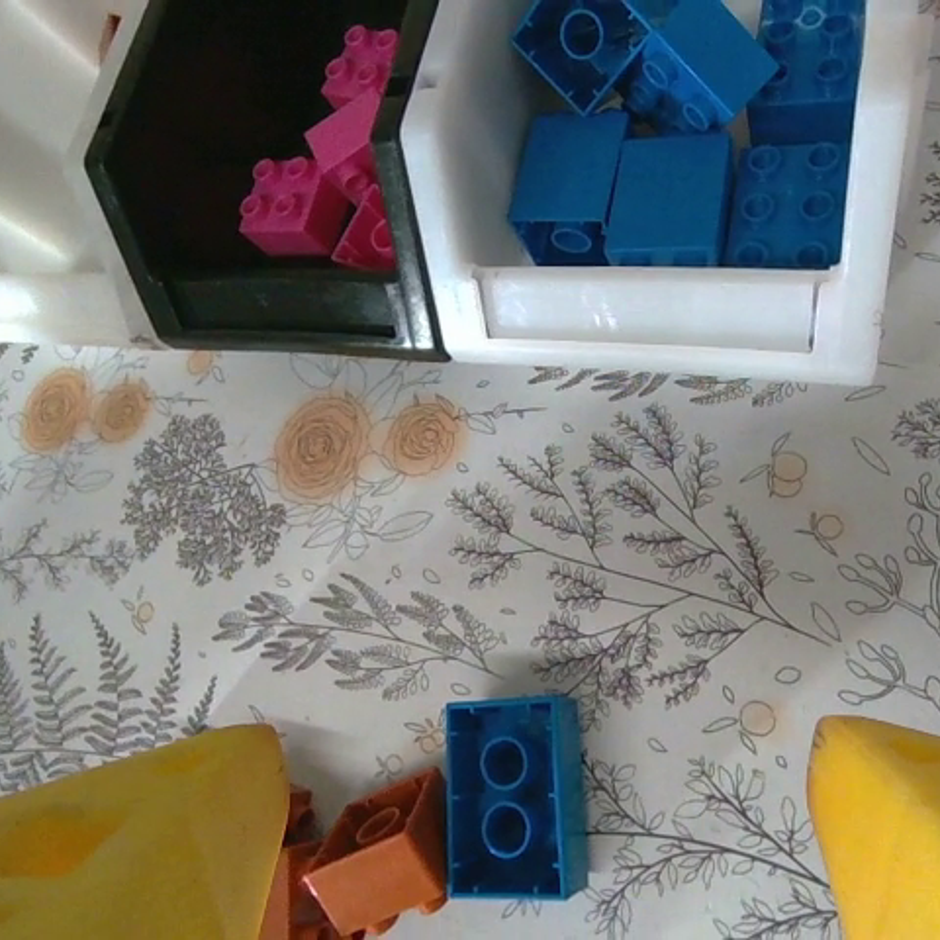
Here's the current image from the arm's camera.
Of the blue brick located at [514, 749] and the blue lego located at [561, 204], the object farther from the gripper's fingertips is the blue lego.
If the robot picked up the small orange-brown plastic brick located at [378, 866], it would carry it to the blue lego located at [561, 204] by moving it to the right in the frame.
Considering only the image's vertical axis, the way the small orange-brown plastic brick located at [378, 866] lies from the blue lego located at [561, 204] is down.
